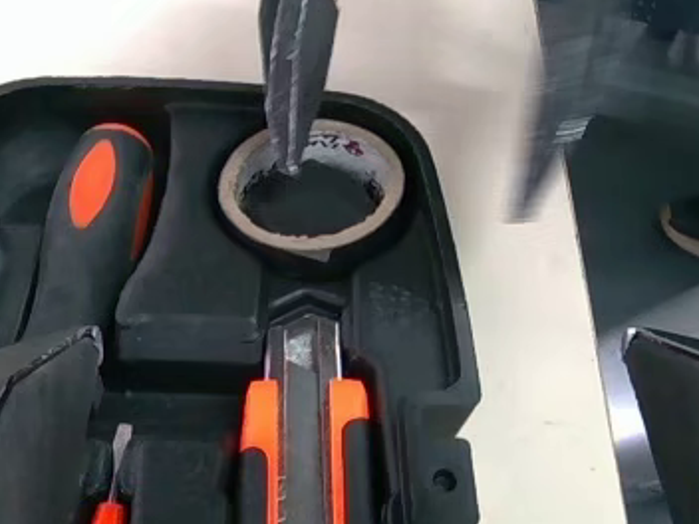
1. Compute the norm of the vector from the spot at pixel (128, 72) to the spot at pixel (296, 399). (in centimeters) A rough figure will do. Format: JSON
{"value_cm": 15}
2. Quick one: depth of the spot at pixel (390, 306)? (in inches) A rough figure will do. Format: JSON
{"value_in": 8}
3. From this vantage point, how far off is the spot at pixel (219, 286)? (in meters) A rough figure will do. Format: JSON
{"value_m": 0.20}
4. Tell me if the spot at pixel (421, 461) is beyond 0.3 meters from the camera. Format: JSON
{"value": false}
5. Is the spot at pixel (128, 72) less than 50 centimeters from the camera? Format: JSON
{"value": true}
